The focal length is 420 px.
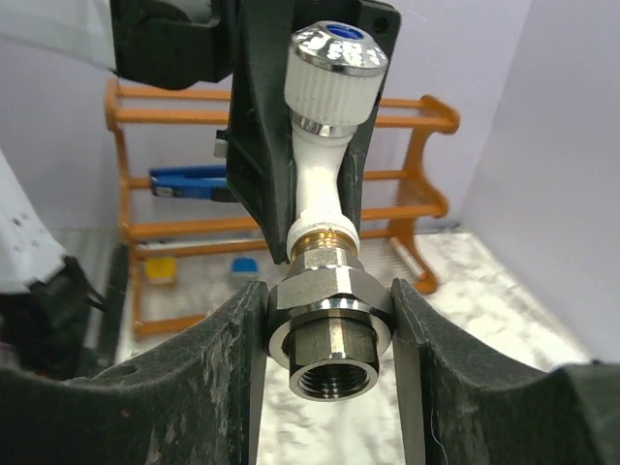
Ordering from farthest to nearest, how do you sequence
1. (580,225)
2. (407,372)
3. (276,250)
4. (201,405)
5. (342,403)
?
(580,225) → (342,403) → (276,250) → (407,372) → (201,405)

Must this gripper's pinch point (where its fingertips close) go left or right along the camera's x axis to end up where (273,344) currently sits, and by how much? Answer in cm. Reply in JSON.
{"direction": "left", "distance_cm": 1.8}

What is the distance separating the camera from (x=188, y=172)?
62.7cm

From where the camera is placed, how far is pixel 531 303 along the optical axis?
2.481ft

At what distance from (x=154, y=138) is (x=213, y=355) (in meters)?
0.70

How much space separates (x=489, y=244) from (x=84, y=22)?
32.89 inches

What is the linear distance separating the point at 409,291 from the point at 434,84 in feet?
2.49

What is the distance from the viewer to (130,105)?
0.56 meters

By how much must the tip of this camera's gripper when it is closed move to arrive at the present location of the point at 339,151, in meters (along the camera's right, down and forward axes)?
(0.005, -0.054, 0.031)

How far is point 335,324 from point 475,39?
0.80 metres

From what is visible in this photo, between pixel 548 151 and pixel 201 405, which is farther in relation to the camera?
pixel 548 151

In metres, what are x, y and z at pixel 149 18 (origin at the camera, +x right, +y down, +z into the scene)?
(-0.100, -0.134, 0.272)

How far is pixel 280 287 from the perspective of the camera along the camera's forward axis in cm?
13.0

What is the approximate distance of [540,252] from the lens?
0.76 m

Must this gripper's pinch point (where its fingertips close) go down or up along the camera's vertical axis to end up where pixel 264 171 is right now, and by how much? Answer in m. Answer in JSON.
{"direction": "up", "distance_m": 0.047}

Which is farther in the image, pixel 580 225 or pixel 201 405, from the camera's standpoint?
pixel 580 225

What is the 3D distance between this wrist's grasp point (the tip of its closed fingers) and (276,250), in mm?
40

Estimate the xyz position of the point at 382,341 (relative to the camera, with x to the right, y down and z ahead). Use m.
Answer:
(0.022, 0.033, 0.127)

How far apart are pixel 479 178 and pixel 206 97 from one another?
620mm

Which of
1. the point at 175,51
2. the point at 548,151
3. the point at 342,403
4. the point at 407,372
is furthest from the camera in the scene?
the point at 548,151

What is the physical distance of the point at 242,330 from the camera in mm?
104

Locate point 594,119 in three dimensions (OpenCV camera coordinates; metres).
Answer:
(0.457, -0.182, 0.635)

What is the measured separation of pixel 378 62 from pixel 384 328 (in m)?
0.10

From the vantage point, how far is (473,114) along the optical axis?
2.782ft

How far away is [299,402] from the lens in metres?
0.54

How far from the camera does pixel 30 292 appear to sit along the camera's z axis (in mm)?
454

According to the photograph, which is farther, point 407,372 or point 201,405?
point 407,372
